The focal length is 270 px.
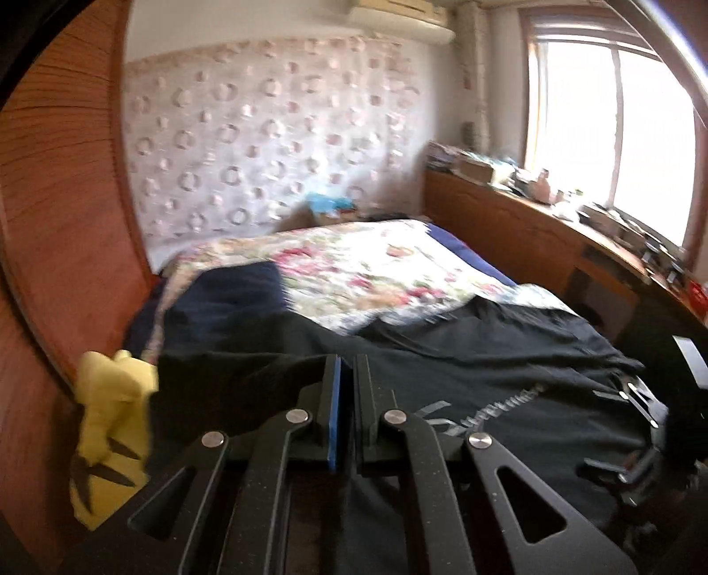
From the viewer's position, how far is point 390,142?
1792 millimetres

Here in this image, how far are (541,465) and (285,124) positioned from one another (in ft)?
6.438

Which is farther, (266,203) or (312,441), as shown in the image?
(266,203)

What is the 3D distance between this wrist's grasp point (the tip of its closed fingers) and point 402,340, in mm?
223

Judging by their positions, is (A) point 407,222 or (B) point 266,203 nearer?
(A) point 407,222

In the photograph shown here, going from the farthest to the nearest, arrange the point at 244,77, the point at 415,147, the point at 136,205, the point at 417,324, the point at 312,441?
1. the point at 415,147
2. the point at 136,205
3. the point at 244,77
4. the point at 417,324
5. the point at 312,441

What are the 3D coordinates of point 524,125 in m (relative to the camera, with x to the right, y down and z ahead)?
(1.276, -1.262, 1.377)

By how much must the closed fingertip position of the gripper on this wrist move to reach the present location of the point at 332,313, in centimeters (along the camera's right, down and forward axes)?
(-4.2, 0.5, 66.7)

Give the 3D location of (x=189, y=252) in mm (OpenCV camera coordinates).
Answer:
(-720, -216, 1094)

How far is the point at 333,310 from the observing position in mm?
807

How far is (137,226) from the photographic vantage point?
837 millimetres

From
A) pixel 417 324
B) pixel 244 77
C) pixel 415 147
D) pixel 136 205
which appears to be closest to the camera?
pixel 417 324

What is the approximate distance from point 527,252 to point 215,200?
6.598 ft

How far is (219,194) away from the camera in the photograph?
63.77 inches

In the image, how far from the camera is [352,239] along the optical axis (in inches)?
48.88

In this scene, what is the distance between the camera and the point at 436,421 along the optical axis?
247 mm

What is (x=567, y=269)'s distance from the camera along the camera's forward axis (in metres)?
1.115

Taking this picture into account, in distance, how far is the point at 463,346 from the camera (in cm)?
33.6

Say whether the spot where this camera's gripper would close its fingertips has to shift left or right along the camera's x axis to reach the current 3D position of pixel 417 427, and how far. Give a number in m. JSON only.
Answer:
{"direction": "right", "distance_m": 0.019}

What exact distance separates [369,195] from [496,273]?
4.120ft

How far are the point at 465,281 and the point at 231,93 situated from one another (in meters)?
1.729

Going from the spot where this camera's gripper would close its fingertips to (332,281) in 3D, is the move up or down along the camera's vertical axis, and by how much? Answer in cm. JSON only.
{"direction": "up", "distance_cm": 10.1}

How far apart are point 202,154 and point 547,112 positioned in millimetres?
2429

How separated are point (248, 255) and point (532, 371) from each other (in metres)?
1.090

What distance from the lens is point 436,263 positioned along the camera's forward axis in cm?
106.1

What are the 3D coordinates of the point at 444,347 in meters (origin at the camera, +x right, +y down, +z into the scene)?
(0.125, 0.061, 0.334)
